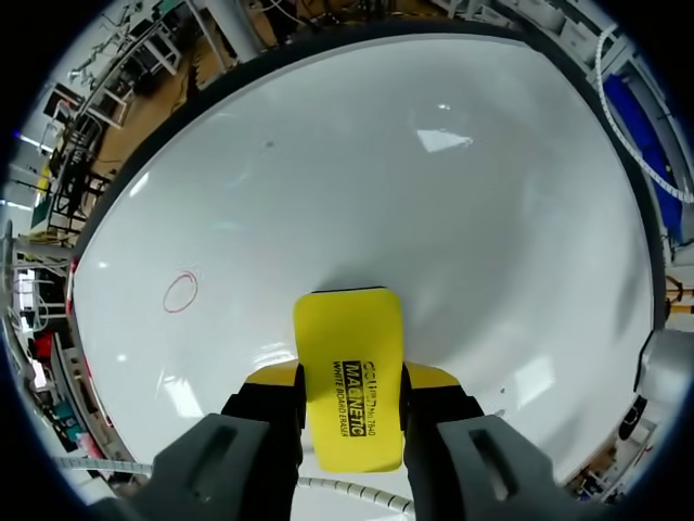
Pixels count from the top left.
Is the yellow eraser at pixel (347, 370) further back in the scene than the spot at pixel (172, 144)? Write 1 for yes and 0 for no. 0
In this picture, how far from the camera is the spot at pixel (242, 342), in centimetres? 13.0
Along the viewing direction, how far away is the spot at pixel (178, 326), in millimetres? 136
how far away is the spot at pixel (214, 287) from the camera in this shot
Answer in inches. 5.3
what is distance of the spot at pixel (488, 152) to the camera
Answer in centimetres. 12.2
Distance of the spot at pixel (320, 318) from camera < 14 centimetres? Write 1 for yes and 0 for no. 1
